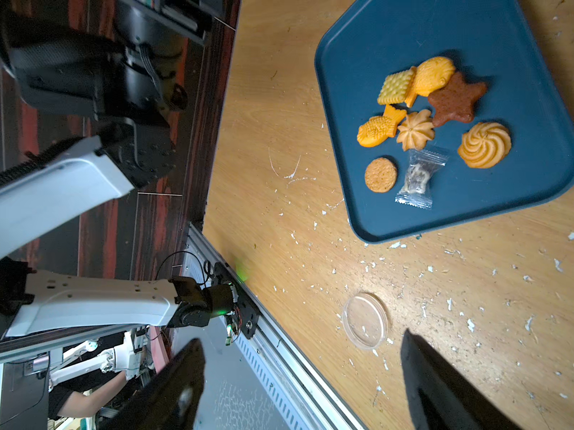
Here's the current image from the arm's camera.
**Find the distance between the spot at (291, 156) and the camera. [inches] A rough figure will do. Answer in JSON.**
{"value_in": 17}

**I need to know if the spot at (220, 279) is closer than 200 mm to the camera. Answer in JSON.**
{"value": false}

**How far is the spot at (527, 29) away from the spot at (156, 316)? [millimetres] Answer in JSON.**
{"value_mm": 577}

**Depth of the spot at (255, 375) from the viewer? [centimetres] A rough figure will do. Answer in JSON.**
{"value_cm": 51}

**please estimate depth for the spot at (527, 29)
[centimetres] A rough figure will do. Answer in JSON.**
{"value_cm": 19}

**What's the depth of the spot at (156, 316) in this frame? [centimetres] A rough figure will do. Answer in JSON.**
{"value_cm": 43}

